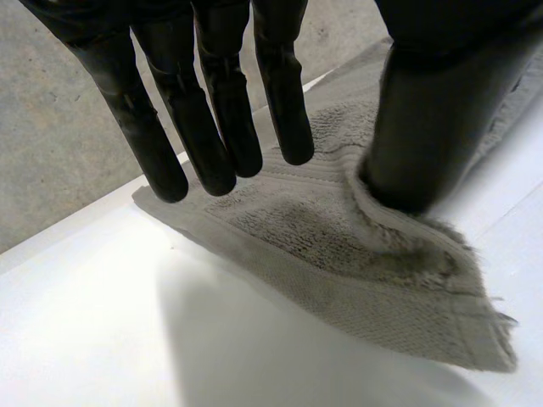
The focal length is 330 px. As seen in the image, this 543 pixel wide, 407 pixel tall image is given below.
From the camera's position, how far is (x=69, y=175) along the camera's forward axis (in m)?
0.537

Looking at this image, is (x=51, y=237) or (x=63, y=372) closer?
(x=63, y=372)

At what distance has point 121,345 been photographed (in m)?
0.165

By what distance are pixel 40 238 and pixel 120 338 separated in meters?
0.405

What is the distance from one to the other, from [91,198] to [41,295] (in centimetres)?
33.0

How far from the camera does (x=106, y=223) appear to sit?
1.245 ft

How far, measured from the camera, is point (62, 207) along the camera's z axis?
54.4 centimetres

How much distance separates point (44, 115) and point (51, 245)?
0.739 ft

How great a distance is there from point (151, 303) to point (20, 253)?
0.383 metres

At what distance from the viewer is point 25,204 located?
0.522 meters

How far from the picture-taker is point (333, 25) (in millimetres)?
673

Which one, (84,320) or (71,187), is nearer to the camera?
(84,320)

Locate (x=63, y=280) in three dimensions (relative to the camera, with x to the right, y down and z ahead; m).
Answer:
(-0.172, 0.061, 0.271)

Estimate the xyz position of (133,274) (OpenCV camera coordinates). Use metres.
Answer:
(-0.096, 0.047, 0.229)

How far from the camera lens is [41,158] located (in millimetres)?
516

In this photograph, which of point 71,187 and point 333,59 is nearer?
point 71,187

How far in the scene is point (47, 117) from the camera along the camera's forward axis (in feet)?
1.661
